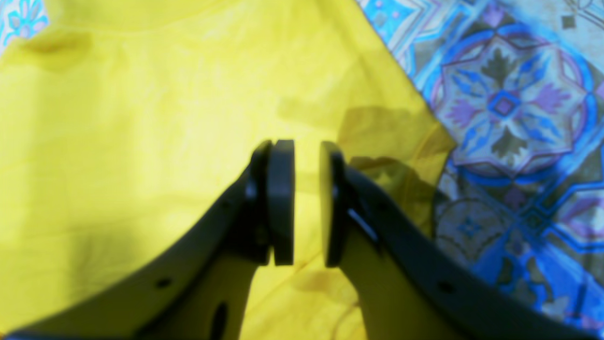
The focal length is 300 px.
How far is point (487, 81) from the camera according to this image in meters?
0.169

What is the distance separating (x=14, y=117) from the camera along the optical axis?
26.6cm

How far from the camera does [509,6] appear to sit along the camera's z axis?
0.168 metres

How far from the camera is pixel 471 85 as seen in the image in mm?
172

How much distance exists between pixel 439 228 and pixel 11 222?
14.28 inches

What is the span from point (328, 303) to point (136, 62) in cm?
23.0

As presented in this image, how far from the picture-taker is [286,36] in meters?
0.201

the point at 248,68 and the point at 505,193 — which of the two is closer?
the point at 505,193

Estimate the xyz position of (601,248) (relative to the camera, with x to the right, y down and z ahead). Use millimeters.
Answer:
(161, 42, 155)

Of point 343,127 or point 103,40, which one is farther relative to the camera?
point 103,40

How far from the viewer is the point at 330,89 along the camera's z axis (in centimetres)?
19.3

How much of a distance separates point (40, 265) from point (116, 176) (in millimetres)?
119

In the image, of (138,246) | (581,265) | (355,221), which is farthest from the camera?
(138,246)

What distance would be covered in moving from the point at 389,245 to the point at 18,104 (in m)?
0.349

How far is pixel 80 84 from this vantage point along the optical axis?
24.6 centimetres

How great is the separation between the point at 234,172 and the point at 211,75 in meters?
0.073

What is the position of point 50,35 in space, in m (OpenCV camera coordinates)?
(-0.218, -0.117, 0.255)

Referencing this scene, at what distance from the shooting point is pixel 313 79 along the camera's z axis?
0.643 ft

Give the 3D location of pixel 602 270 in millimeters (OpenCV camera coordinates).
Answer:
(162, 54, 155)

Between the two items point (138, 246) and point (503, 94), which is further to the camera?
point (138, 246)

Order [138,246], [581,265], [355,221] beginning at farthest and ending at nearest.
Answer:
[138,246], [581,265], [355,221]

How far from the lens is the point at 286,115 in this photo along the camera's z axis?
20.0 centimetres

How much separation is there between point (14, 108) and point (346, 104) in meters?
0.301
